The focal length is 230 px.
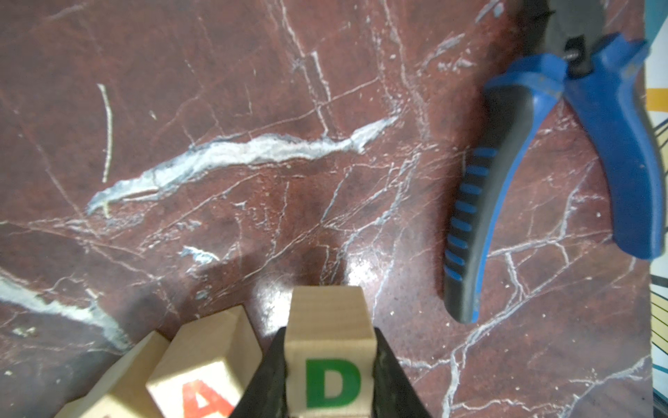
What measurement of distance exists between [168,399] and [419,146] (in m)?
0.137

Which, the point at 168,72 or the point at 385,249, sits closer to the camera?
the point at 168,72

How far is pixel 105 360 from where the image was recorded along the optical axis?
0.111 meters

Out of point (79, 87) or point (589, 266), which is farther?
point (589, 266)

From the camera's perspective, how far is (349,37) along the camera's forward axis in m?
0.093

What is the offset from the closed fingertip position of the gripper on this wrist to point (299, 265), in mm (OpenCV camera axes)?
(-15, -24, 17)

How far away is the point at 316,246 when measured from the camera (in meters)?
0.111

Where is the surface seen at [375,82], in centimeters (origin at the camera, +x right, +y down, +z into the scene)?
(2.0, -4.8, 9.8)

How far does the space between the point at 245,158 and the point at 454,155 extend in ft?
0.310

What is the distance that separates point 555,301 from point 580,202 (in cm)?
5.7

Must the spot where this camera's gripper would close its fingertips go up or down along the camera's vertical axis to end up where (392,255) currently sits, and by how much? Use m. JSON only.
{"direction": "up", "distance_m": 0.027}

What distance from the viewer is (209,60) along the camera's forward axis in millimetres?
88

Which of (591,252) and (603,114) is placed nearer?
(603,114)

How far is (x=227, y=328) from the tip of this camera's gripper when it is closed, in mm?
44

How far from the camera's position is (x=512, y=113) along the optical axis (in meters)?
0.091

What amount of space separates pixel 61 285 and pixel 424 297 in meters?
0.168

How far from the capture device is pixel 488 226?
0.322 feet

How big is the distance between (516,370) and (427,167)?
0.463ft

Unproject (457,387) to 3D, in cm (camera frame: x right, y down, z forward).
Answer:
(8.0, 10.5, 14.5)

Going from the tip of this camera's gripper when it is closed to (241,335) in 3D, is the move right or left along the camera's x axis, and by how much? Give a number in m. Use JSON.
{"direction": "left", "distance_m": 0.039}

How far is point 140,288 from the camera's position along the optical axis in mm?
105

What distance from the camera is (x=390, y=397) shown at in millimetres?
64

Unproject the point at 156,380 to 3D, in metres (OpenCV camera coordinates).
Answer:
(-0.062, 0.059, 0.084)

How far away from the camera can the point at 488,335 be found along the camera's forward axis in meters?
0.139

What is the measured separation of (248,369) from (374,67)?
0.129 meters
